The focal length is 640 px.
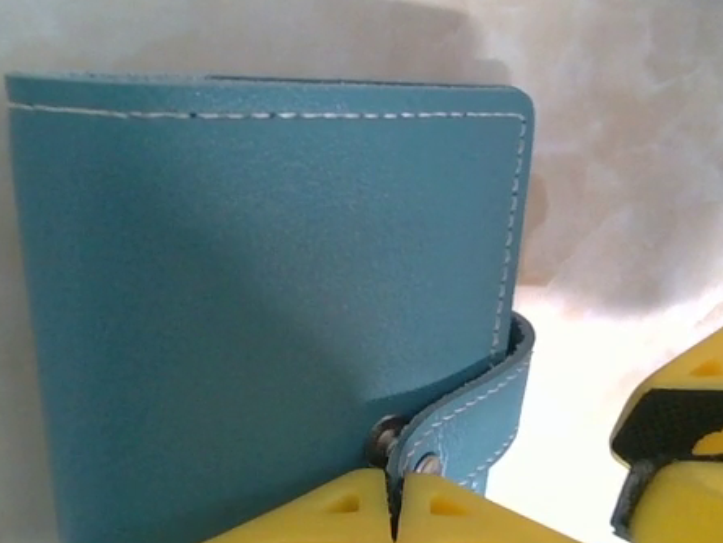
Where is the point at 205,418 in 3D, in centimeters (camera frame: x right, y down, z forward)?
(-1.8, 1.7, 7.6)

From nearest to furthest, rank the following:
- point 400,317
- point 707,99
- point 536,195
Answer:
1. point 400,317
2. point 536,195
3. point 707,99

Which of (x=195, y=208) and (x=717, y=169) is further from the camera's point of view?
(x=717, y=169)

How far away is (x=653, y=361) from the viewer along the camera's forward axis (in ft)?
0.594

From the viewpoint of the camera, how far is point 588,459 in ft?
0.569

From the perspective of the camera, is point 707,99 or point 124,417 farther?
point 707,99

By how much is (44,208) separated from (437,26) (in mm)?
68

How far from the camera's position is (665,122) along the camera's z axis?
5.94 inches

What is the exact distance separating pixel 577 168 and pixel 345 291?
0.076 meters

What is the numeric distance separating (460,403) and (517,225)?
0.029 m

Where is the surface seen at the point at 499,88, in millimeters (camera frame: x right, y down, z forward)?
(20, -26, 90)

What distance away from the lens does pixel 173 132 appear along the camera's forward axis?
0.211ft

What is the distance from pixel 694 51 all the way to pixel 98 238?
0.477 ft

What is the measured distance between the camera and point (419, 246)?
8.8cm

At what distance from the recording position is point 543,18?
118 mm

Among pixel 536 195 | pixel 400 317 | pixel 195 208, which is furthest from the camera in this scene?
pixel 536 195

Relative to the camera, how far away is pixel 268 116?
0.228 feet

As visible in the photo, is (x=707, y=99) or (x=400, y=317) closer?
(x=400, y=317)

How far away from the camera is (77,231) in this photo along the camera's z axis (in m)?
0.065

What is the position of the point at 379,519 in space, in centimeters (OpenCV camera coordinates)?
(0.2, 2.9, 7.5)

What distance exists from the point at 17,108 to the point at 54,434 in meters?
0.037

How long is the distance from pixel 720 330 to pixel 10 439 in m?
0.115

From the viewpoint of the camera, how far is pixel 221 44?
0.085m
